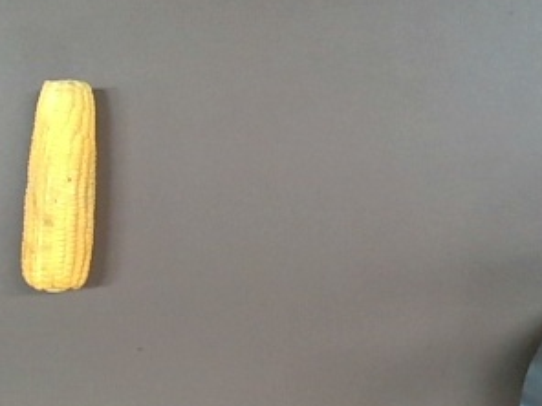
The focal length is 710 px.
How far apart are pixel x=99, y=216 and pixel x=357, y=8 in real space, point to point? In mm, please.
255 mm

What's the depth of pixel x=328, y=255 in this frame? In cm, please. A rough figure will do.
57 cm

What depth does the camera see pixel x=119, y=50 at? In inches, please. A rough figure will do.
21 in

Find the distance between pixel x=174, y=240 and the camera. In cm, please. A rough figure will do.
55 cm

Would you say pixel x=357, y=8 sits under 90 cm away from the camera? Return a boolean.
True

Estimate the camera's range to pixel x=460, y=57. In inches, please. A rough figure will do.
22 in

